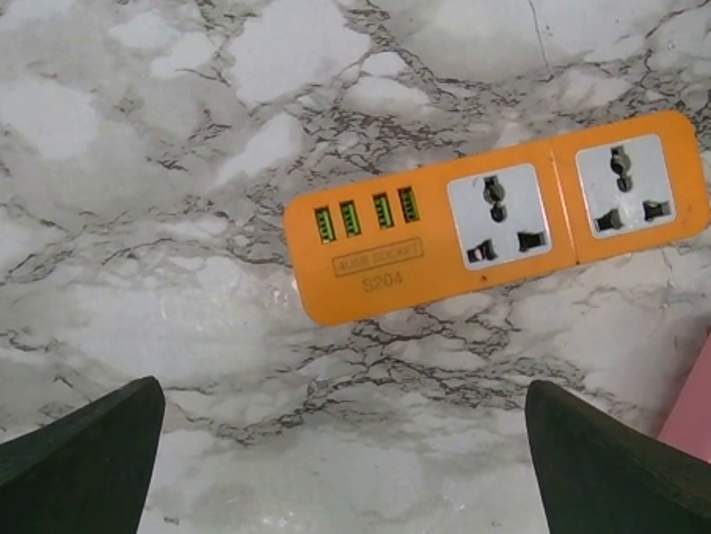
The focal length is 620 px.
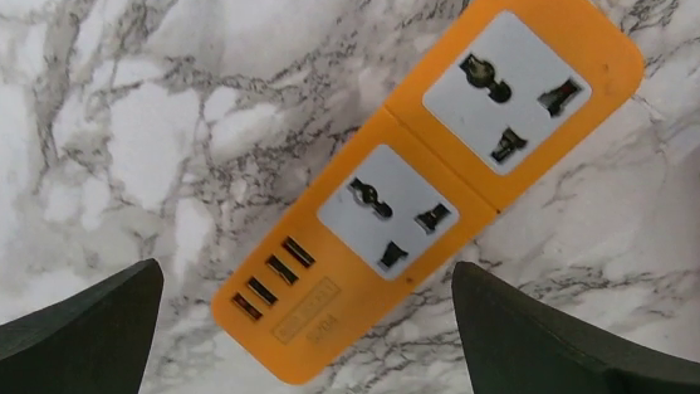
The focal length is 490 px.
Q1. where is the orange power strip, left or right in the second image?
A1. Right

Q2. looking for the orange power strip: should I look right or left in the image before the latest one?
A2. Right

